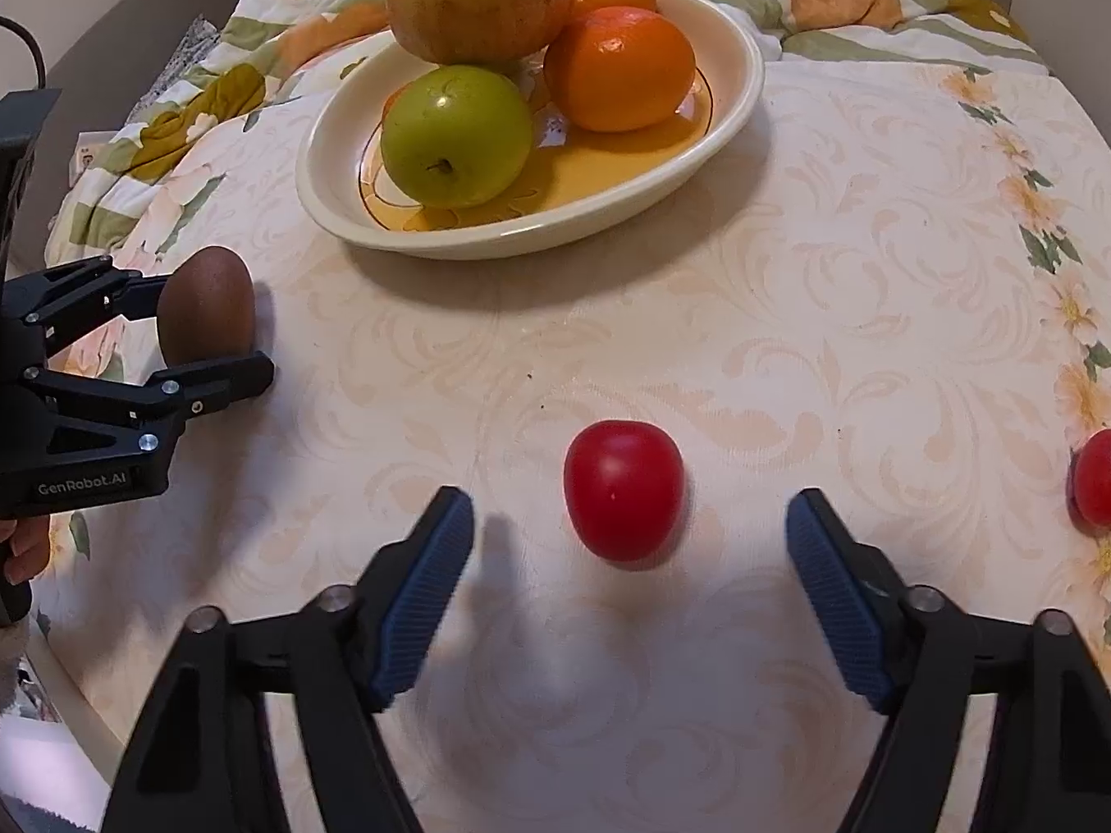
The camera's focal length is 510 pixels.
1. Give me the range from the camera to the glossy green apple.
14.0 centimeters
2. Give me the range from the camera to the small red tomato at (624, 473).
11.4 centimeters
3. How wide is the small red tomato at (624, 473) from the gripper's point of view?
2.8 centimeters
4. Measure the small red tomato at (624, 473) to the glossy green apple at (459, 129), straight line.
11.5 centimeters
